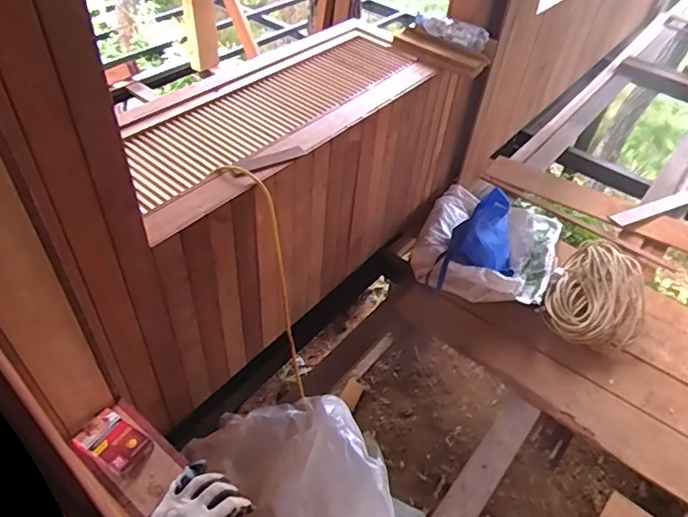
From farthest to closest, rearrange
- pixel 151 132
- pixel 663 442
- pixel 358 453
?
pixel 151 132, pixel 663 442, pixel 358 453

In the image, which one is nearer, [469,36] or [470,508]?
[470,508]

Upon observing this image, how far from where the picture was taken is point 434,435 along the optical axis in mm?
2436

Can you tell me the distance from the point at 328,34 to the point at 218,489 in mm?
1986

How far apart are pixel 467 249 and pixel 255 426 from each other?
2.908 ft

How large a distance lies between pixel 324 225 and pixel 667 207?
1.573 metres

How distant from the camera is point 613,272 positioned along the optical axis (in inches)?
70.40

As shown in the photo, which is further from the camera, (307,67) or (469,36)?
(307,67)

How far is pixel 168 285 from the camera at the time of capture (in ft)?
3.566

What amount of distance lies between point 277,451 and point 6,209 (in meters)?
1.031

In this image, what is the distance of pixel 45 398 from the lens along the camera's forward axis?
653mm

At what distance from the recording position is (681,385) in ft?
5.268

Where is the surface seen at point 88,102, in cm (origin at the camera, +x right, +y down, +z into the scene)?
(-39.9, -24.4, 81.7)

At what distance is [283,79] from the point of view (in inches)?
77.77

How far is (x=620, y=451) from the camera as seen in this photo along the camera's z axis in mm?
1452

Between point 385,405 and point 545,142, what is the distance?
1.526 m

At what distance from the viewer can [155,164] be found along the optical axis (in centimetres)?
167.9

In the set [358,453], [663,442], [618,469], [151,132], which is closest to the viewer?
[358,453]

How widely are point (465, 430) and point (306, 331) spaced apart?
101.2 centimetres

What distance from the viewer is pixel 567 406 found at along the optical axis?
5.002ft

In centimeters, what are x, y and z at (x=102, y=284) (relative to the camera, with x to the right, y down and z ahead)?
(-44.8, 4.9, 96.9)

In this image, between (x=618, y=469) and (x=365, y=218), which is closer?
(x=365, y=218)

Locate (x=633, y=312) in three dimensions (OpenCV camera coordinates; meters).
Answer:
(0.942, 0.175, 1.702)
